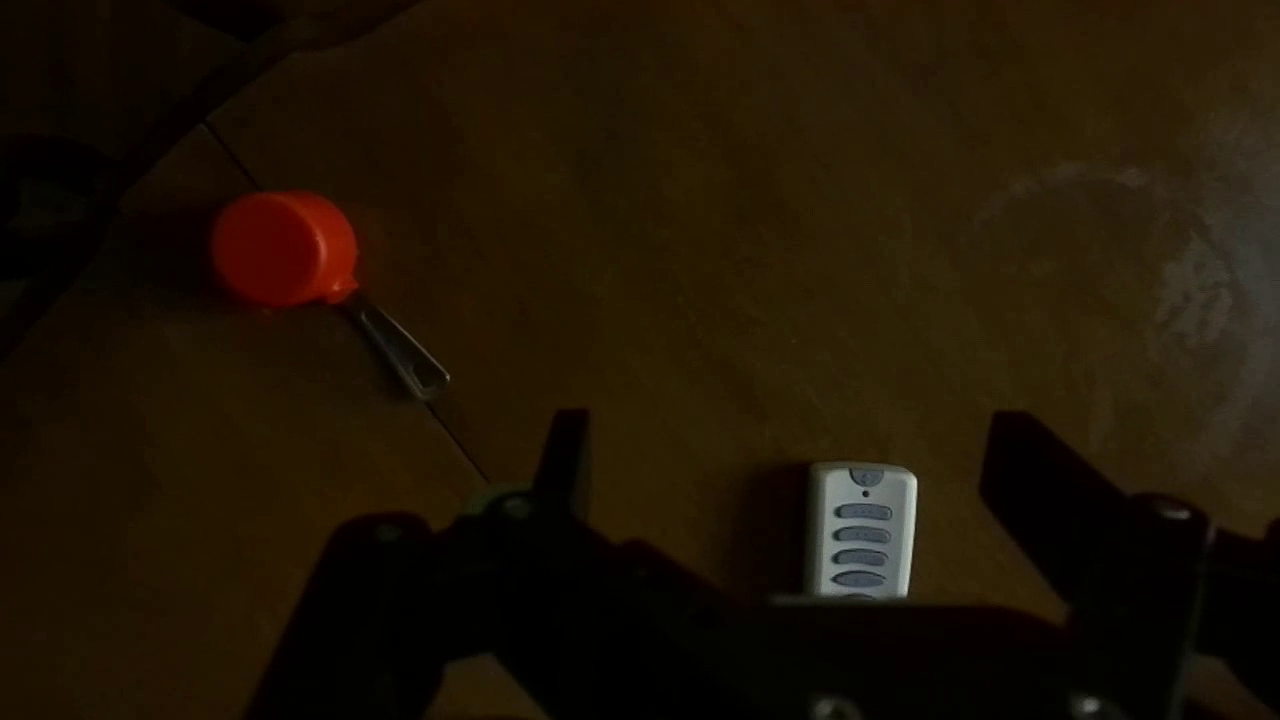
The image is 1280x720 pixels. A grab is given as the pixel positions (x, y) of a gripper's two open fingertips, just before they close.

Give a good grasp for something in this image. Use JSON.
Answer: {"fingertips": [[289, 171], [306, 322]]}

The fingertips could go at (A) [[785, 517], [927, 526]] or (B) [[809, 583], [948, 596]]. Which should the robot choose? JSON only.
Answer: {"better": "A", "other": "finger_hits_object"}

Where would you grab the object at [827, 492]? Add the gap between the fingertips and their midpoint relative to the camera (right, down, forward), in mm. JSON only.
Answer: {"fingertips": [[782, 521], [931, 525]], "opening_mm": 73, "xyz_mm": [106, 80, 366]}

